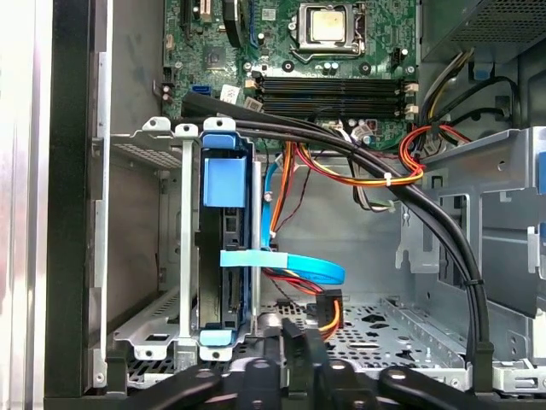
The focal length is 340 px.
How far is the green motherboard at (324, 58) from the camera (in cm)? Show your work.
Real size ≈ 24.7 cm
Edge pixels: (164, 58), (416, 58)
Size in the image = 416 - 164 = 252 px
Depth = focal length × real size / size in the image = 340 × 24.7 / 252 = 33.3 cm
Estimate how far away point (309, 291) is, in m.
0.220
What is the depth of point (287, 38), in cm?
32.7
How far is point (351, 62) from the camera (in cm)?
32.7
